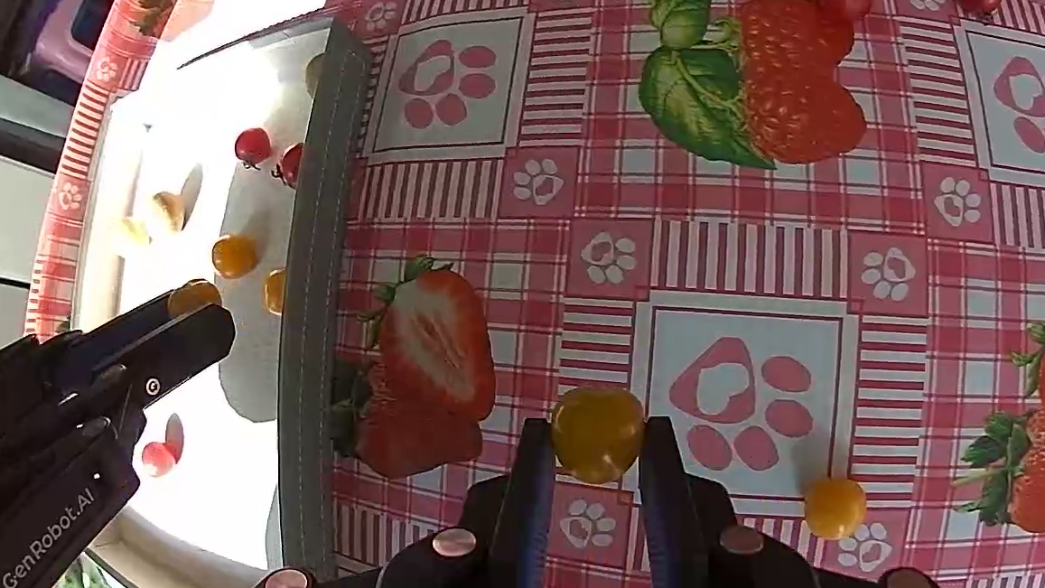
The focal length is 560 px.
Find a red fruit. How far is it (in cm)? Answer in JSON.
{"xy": [433, 342], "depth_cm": 20.8}
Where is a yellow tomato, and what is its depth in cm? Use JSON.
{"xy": [594, 424], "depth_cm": 11.5}
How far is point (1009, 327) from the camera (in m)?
0.159
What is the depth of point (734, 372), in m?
0.181
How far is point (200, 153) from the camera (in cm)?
25.5
